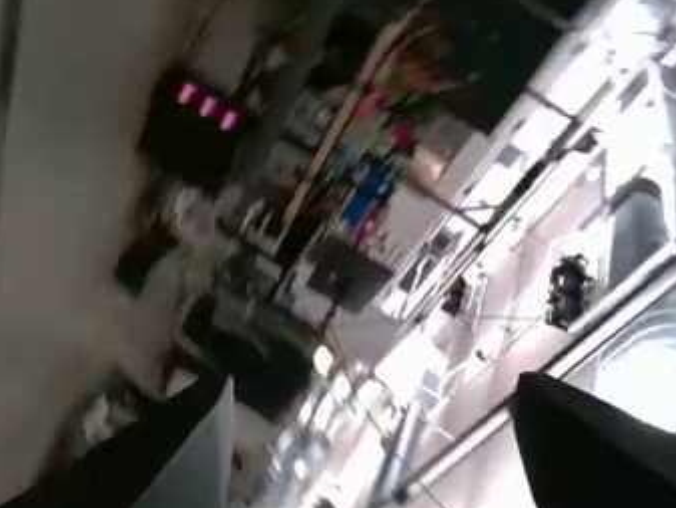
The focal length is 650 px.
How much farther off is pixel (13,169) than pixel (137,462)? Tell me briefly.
From the viewpoint, pixel (13,169) is farther than pixel (137,462) by approximately 2.12m.

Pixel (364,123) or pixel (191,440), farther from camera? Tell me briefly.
Of the pair pixel (364,123) and pixel (191,440), the one farther out is pixel (364,123).

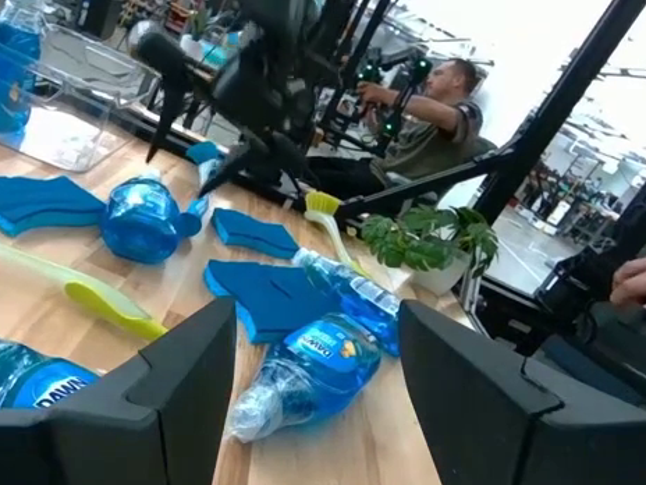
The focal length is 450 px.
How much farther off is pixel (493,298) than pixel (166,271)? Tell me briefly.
From the viewpoint, pixel (493,298) is farther than pixel (166,271) by approximately 0.42m.

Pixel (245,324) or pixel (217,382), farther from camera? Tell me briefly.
Of the pair pixel (245,324) and pixel (217,382), the one farther out is pixel (245,324).

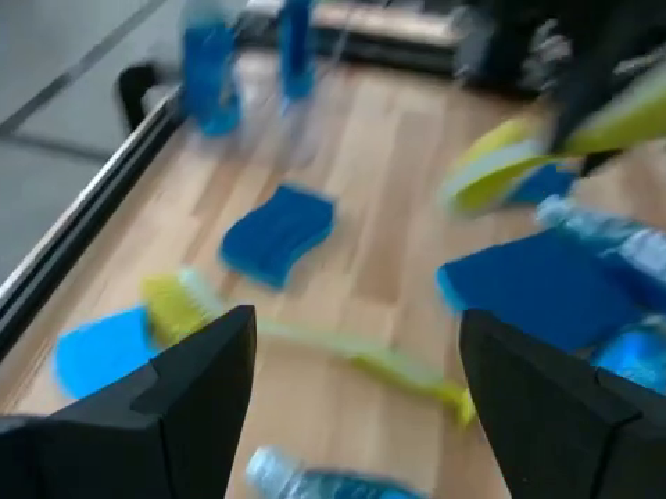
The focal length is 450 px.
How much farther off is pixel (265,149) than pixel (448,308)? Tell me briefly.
From the viewpoint, pixel (265,149) is farther than pixel (448,308) by approximately 0.12m.

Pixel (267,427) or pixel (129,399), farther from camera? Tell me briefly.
Of the pair pixel (267,427) and pixel (129,399), the one farther out is pixel (267,427).

